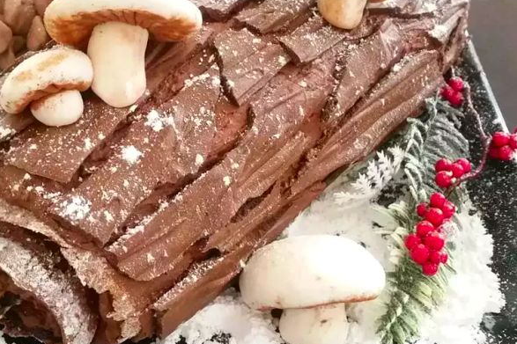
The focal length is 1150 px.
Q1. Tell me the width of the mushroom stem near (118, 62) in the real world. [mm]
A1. I'd say 20 mm.

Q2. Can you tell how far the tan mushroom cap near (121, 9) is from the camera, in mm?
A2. Its depth is about 427 mm.

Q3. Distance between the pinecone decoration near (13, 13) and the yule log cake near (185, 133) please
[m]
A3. I get 0.127 m.

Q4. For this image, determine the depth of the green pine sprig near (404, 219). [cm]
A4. Around 51.7 cm.

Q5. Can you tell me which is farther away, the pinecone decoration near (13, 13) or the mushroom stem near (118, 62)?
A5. The pinecone decoration, I'd say.

